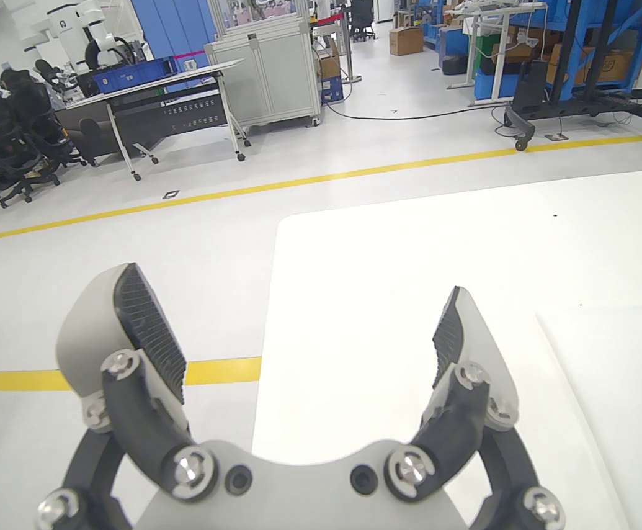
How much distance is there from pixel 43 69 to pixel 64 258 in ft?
6.985

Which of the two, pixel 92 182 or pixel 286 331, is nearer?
pixel 286 331

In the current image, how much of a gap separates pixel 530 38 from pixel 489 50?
0.313 metres

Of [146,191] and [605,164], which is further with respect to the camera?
[146,191]

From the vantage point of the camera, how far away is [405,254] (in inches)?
16.15

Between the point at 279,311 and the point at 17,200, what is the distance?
4031 millimetres

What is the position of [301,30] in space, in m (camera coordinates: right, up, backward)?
(-0.161, 1.912, -2.406)

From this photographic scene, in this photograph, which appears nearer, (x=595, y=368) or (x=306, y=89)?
(x=595, y=368)

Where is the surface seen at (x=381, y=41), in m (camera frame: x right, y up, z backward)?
(1.130, 4.145, -5.533)

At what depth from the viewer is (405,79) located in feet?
11.505

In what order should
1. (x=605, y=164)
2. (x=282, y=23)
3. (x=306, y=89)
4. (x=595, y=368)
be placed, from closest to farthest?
(x=595, y=368)
(x=605, y=164)
(x=282, y=23)
(x=306, y=89)

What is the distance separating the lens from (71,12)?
2442mm

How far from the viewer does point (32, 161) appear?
9.487 feet

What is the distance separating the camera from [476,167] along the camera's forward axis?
1918mm

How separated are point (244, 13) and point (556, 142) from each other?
262.9cm

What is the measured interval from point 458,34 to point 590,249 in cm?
411.4

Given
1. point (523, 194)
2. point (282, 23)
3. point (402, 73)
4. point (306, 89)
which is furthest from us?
point (402, 73)

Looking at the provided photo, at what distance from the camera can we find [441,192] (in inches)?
69.29

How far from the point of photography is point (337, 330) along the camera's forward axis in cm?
33.8

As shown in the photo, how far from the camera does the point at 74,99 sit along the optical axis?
8.446 ft

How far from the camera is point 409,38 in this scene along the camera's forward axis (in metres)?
4.551

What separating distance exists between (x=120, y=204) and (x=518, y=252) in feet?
8.961

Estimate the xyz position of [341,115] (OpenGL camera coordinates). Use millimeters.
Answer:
(202, 1480, -2967)
